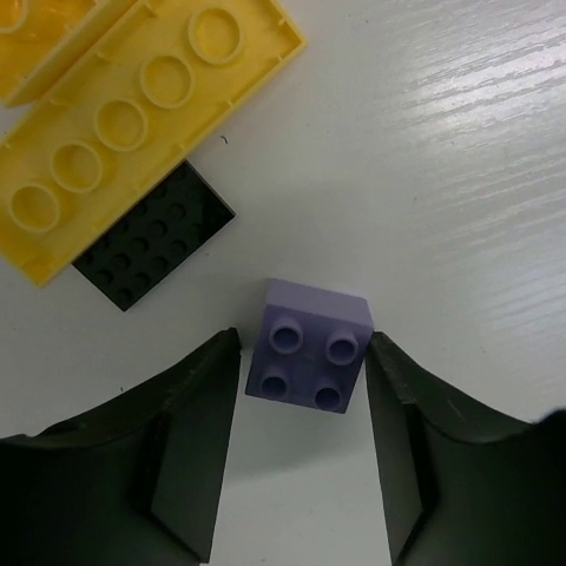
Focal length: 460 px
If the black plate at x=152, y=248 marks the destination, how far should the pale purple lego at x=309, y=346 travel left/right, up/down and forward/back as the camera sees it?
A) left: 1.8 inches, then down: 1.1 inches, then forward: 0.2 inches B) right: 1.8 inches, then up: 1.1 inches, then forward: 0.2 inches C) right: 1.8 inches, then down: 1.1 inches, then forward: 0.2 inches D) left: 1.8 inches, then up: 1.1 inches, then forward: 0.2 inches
D
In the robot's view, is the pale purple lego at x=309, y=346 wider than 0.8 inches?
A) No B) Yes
B
